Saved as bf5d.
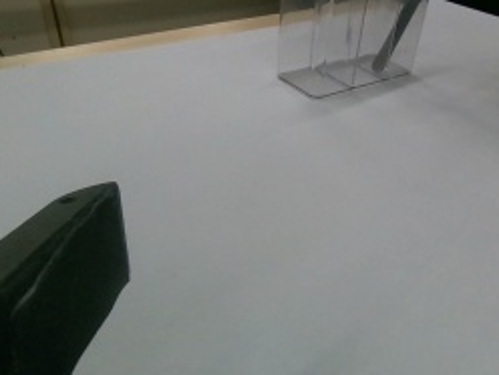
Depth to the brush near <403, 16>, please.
about 0.360 m
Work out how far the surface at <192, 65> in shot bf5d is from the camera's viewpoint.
about 0.410 m
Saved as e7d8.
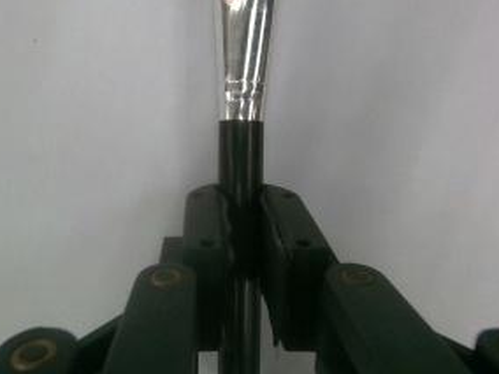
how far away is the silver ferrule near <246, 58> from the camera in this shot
about 0.085 m
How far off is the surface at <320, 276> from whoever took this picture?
about 0.073 m
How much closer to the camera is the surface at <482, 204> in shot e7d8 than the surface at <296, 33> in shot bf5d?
0.221 m
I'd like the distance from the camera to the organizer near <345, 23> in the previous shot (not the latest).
about 0.329 m
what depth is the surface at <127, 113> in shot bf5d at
about 0.332 m
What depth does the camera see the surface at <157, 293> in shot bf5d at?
about 0.202 m
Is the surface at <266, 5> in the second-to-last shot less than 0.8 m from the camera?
no
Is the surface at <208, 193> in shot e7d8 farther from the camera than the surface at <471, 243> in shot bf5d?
no
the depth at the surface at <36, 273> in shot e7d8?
about 0.102 m
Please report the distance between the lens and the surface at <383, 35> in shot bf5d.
about 0.358 m
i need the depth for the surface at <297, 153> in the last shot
about 0.118 m
